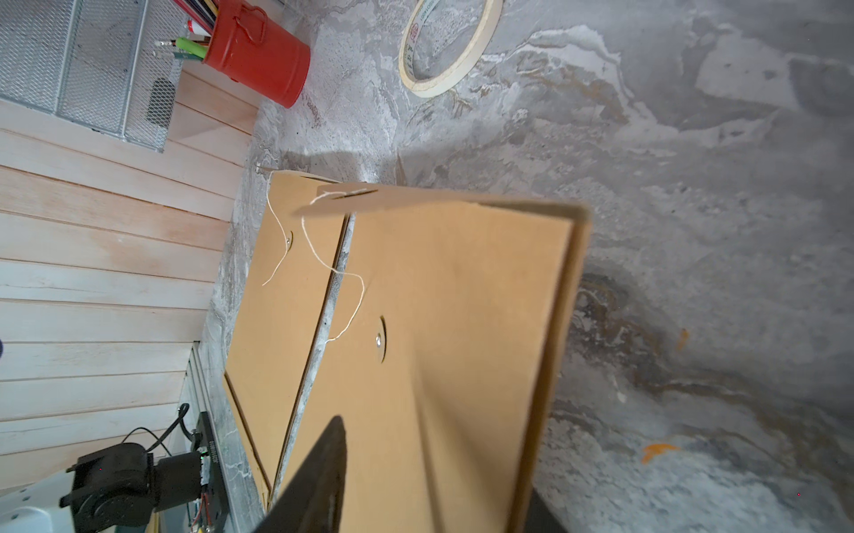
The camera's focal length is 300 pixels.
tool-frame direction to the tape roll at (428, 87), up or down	up
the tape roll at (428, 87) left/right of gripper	right
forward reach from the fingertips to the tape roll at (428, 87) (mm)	196
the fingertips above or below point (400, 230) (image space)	below
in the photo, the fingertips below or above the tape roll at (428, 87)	below
